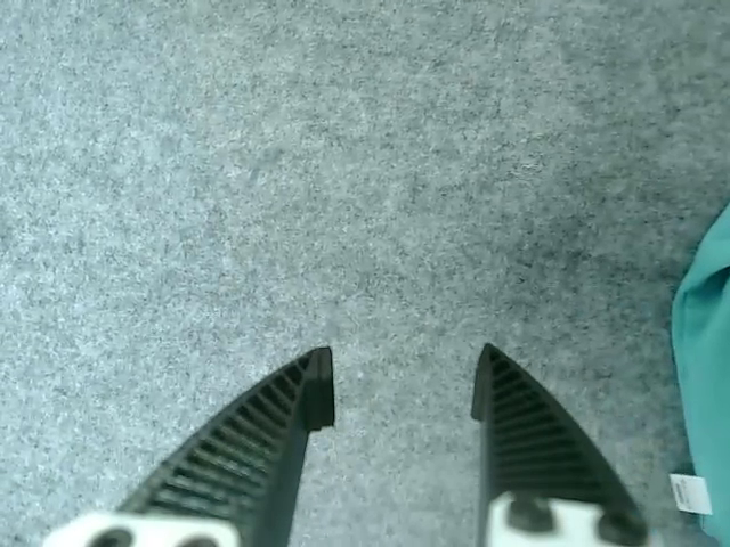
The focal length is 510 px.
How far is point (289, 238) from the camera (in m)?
0.253
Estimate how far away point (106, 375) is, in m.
0.268
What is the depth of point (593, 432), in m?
0.219
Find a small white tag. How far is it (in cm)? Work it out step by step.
Position in the image: (691, 491)
Opposite edges: (690, 475), (690, 513)
Size in the image = 513 - 475 = 38 px
Actual size ~ 1.6 cm
Depth = focal length * actual size / size in the image = 510 * 1.6 / 38 = 21.5 cm
